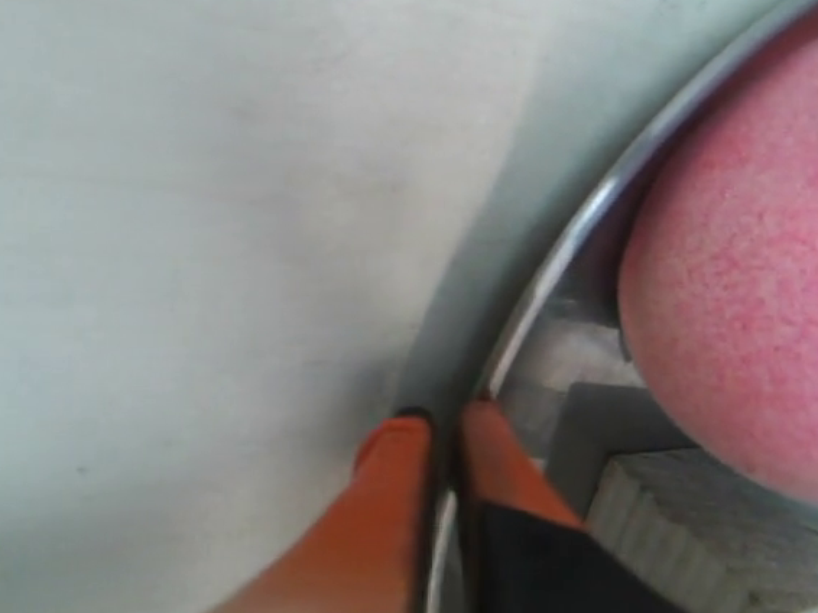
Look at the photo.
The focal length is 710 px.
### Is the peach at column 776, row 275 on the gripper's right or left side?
Right!

